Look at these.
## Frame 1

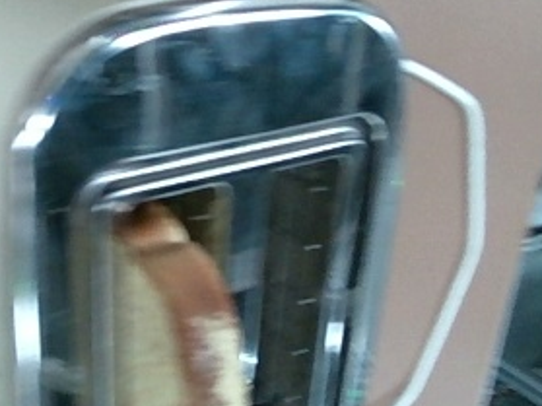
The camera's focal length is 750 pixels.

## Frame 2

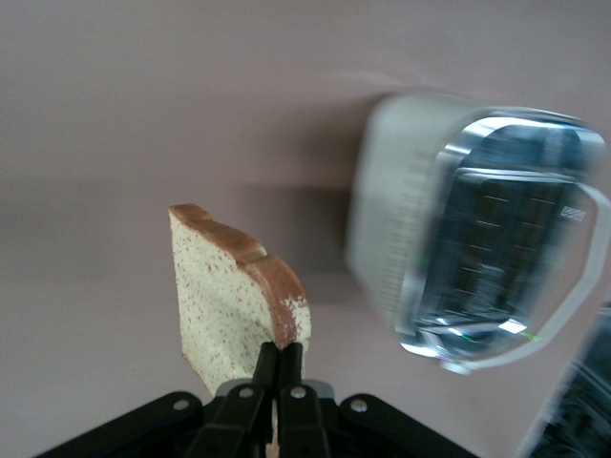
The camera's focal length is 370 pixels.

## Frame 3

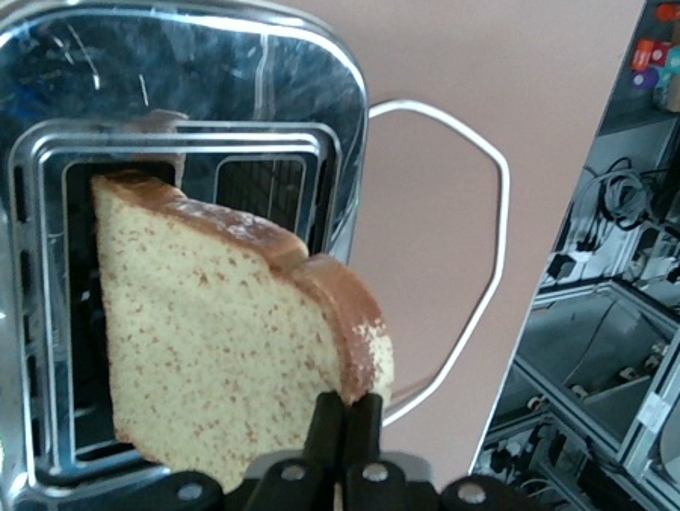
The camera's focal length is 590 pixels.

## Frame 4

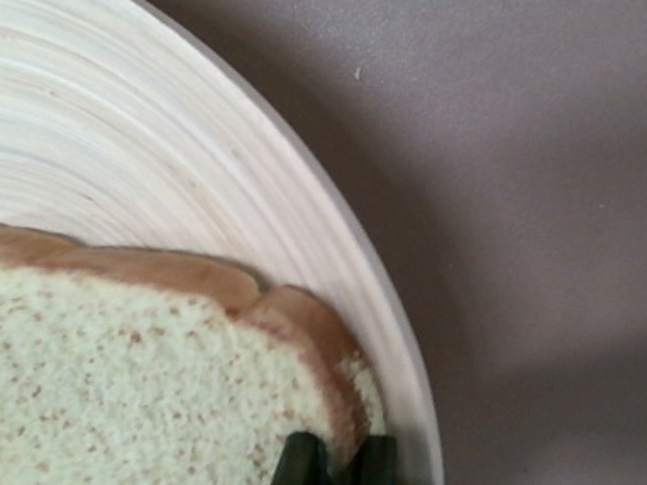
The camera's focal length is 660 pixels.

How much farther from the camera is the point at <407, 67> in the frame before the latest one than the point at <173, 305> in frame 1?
24.4 centimeters
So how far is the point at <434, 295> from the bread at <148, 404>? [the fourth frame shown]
8.3 centimeters
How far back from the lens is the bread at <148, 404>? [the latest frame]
17.7 centimeters
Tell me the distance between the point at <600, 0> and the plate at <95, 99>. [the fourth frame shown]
13.2 centimeters
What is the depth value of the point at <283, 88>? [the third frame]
22.0 centimeters
